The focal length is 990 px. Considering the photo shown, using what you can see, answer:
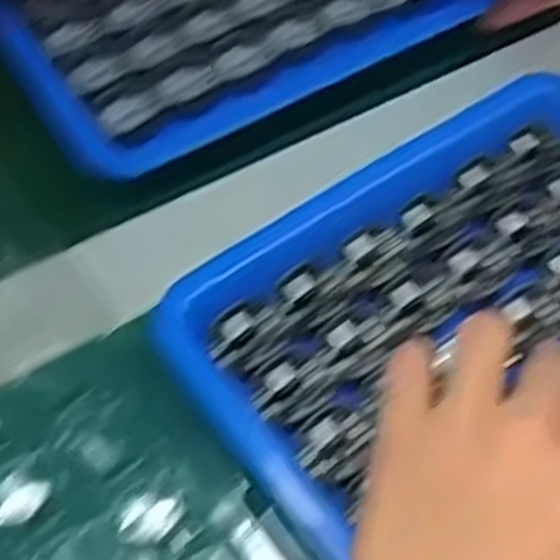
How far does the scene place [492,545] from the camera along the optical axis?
0.273m

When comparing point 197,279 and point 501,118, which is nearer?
point 197,279

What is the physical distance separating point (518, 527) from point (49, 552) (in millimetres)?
155

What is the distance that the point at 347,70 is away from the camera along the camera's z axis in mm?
459

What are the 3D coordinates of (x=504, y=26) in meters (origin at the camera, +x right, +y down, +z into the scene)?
(0.103, -0.116, 0.450)

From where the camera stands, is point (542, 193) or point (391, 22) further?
point (391, 22)

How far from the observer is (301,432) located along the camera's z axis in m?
0.345

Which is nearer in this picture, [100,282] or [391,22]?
[100,282]

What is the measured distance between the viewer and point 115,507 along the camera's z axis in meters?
0.340

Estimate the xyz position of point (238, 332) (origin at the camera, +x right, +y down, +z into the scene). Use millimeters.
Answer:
(-15, 19, 365)

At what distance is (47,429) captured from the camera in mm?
350

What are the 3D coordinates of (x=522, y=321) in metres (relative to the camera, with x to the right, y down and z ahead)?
(0.092, 0.016, 0.373)

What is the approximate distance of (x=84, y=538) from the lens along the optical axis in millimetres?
334

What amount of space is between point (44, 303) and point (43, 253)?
1.9 centimetres

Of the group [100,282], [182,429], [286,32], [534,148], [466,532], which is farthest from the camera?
[286,32]

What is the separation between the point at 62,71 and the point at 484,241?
20.2 cm

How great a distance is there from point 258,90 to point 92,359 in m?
0.158

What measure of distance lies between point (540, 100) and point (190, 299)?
18.1 centimetres

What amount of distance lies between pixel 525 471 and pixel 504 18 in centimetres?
24.8

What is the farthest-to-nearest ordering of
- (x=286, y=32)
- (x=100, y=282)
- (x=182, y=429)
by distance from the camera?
(x=286, y=32), (x=100, y=282), (x=182, y=429)

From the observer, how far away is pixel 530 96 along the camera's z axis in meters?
0.430

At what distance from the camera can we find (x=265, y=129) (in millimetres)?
444

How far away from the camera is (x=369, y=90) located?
454 millimetres
